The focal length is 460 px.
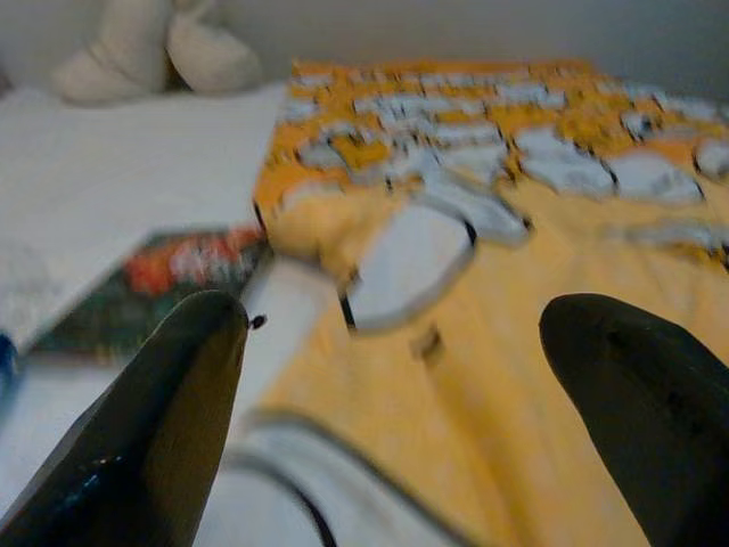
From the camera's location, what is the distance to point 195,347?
75mm

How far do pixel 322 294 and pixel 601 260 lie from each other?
20.8 centimetres

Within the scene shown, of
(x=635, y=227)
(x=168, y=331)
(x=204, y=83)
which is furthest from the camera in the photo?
(x=204, y=83)

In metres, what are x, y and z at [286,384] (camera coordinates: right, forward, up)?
(-0.047, 0.276, -0.068)

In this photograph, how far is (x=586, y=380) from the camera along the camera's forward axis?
0.292 feet

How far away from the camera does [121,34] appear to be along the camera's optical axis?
1044 millimetres

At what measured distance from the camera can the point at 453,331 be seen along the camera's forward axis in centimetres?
27.9

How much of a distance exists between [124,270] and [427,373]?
0.30m

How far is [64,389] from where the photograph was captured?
30.3cm

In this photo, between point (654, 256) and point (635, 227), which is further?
point (635, 227)

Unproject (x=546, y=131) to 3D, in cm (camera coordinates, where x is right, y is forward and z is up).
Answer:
(27.6, 70.7, 21.1)

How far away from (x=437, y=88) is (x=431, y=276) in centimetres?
80.6

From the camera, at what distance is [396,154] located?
2.078 feet

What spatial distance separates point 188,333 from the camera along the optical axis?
0.08 meters

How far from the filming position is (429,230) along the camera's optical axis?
0.34m

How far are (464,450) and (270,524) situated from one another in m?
0.10

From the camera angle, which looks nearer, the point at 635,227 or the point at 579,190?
the point at 635,227

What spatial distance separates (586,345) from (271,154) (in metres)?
0.65

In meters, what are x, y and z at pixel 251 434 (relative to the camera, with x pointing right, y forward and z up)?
(-0.062, 0.254, -0.090)

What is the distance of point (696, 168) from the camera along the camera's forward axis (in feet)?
1.79

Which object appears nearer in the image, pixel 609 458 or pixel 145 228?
pixel 609 458

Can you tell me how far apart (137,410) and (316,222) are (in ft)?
1.10

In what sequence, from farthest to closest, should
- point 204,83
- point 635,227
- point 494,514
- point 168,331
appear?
point 204,83 → point 635,227 → point 494,514 → point 168,331
